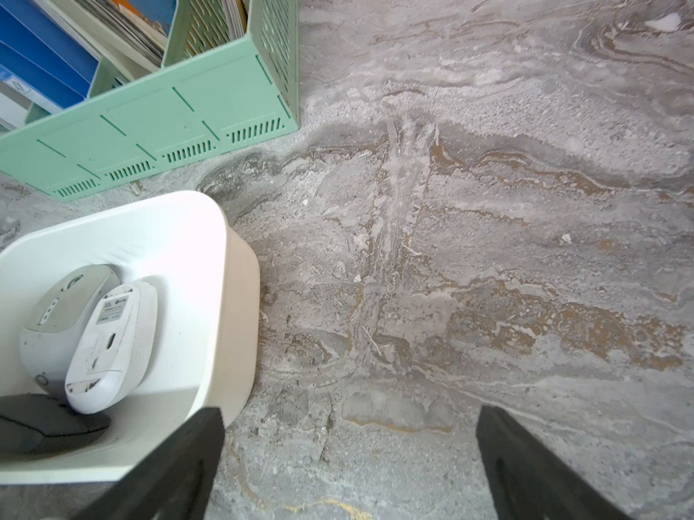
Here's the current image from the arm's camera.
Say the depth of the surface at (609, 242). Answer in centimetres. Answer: Close to 18.2 centimetres.
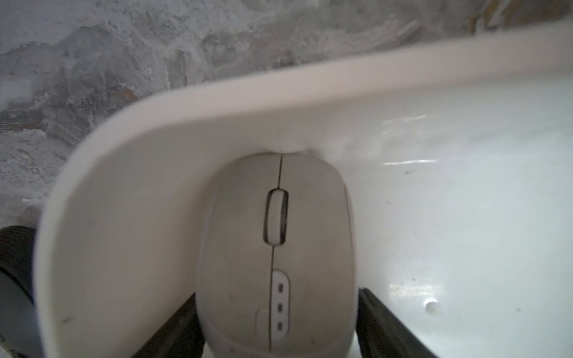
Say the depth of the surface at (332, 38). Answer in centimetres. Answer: Close to 8.9 centimetres.
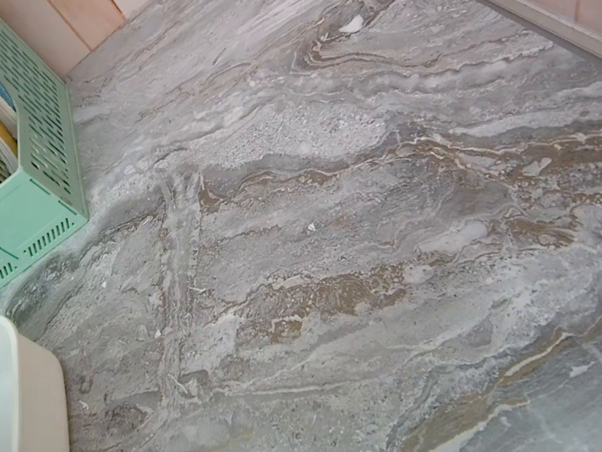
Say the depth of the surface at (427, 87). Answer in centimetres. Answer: Close to 37.1 centimetres.
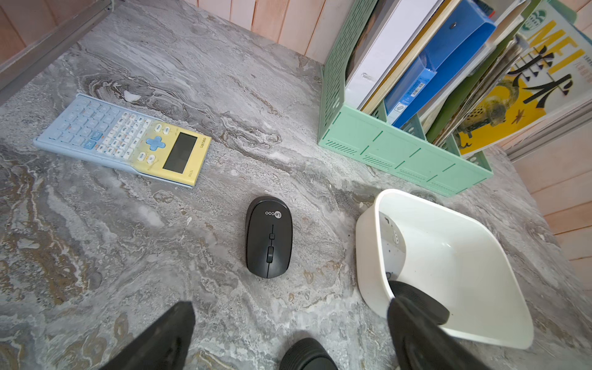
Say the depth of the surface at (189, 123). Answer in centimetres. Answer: Close to 30.9 centimetres.
